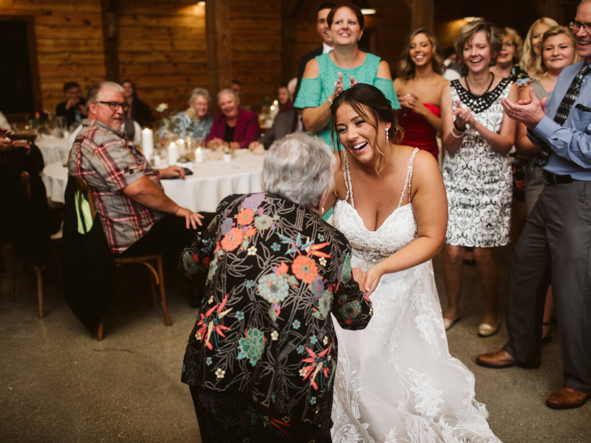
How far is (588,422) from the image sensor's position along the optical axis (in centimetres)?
209

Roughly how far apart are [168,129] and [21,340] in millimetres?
1883

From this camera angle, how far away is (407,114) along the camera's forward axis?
3.14m

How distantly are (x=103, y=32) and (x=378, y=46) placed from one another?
5.06m

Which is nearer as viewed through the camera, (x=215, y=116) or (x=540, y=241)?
(x=540, y=241)

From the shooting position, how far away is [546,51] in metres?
2.82

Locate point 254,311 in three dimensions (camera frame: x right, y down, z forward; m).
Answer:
(-0.10, 0.22, 1.25)

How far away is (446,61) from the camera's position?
566 centimetres

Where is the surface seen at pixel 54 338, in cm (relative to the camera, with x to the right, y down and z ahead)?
(-137, 67, 299)

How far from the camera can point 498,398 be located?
2283 mm

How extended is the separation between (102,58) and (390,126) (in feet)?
24.1

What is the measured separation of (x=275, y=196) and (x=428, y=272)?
0.97 metres

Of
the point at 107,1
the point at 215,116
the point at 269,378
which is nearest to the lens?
the point at 269,378

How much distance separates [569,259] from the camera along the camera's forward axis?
2.08m

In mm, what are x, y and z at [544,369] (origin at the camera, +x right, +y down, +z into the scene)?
(1223, 728, 2505)

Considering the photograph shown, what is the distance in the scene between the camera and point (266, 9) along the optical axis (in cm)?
922

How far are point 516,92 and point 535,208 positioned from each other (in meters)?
0.72

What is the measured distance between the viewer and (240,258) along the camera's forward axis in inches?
49.7

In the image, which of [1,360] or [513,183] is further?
[513,183]

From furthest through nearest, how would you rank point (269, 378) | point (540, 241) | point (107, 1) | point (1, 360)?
1. point (107, 1)
2. point (1, 360)
3. point (540, 241)
4. point (269, 378)

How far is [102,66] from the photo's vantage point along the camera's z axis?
812 cm

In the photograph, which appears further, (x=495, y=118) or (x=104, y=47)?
(x=104, y=47)

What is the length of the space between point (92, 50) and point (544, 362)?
25.4 ft
